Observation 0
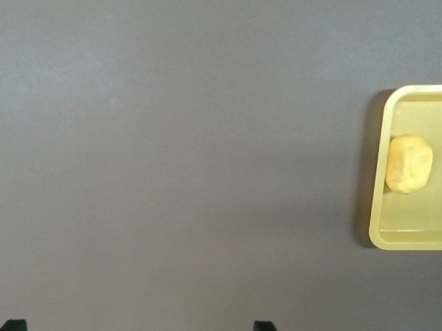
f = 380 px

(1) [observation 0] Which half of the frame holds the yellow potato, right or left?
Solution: Right.
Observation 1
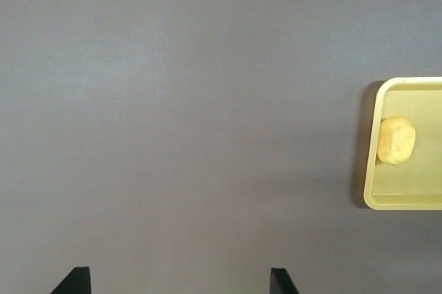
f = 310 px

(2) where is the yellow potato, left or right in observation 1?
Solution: Right.
